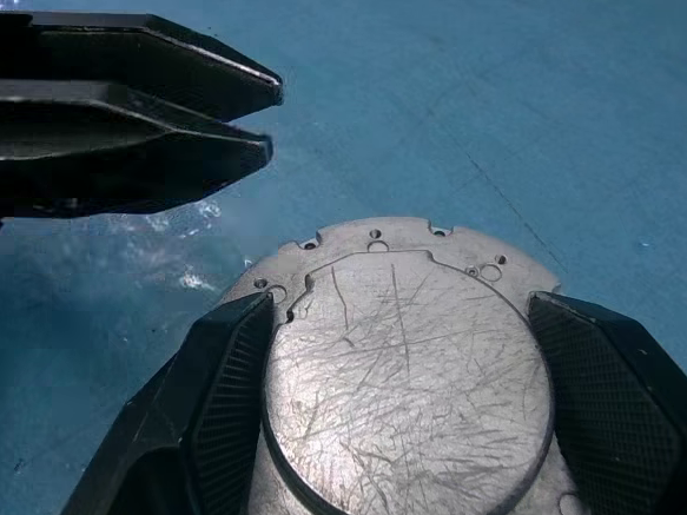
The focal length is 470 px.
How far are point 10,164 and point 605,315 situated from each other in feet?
0.356

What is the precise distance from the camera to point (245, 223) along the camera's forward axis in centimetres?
17.6

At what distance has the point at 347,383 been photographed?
0.290ft

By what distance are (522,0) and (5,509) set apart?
0.325 metres

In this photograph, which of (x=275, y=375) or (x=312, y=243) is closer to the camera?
(x=275, y=375)

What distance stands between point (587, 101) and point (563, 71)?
2.4cm

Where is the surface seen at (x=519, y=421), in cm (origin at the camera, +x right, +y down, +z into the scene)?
(3.1, 2.9, 8.2)

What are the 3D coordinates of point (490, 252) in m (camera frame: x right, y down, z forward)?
(0.035, -0.001, 0.111)

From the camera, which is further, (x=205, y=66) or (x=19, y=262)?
(x=19, y=262)

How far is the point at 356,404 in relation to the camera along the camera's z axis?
0.282 feet

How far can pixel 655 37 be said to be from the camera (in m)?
0.249

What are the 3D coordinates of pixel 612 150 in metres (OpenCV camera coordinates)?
(0.118, -0.047, 0.202)

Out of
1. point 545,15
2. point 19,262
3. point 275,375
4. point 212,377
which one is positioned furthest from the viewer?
point 545,15

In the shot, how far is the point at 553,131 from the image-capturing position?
20.9 centimetres

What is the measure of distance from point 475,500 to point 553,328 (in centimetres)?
3.5

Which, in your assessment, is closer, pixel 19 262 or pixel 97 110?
pixel 97 110

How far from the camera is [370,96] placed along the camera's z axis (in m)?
0.219

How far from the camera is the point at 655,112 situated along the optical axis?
0.706ft

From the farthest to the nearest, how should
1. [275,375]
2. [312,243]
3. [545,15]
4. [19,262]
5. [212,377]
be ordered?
1. [545,15]
2. [19,262]
3. [312,243]
4. [275,375]
5. [212,377]

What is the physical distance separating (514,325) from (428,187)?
0.337 ft

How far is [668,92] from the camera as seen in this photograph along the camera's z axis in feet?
0.730

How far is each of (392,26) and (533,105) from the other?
9.0cm

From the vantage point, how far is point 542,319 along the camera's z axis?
0.093 m
